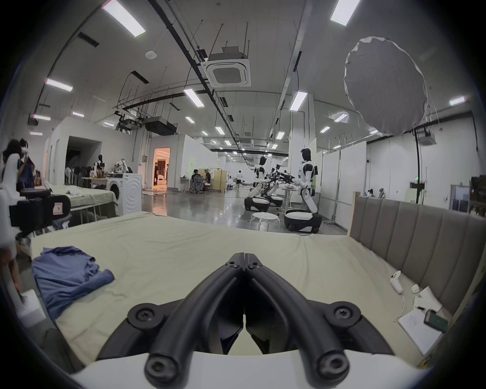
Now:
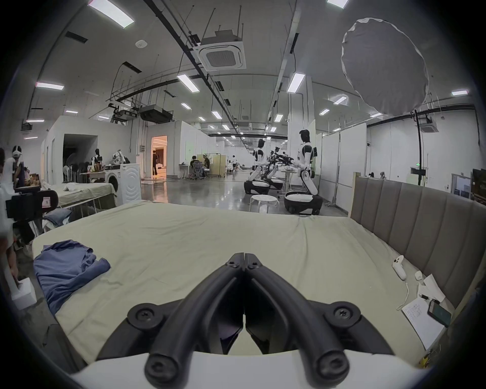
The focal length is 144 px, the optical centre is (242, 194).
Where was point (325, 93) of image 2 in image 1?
[326, 111]
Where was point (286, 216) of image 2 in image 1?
[287, 235]
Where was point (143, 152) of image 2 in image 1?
[145, 163]
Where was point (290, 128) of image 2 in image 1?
[291, 145]
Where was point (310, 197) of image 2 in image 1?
[310, 215]
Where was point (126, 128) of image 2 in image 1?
[131, 137]
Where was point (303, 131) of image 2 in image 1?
[304, 150]
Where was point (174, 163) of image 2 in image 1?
[175, 175]
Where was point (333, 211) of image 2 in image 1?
[332, 229]
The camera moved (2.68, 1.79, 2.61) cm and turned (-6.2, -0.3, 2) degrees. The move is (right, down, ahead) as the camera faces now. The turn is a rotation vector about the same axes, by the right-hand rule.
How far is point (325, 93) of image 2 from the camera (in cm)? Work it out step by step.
Match in image 1: (326, 111)
Lens distortion: too large to triangulate
Estimated depth ≈ 553.1 cm
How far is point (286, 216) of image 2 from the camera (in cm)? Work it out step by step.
Match in image 1: (287, 235)
Lens distortion: small
Without the rotation = (287, 235) rotated by (6.2, 0.3, -2) degrees = (288, 217)
Parallax in x = 288 - 286 = 2 px, too small to triangulate
Estimated depth ≈ 103.4 cm
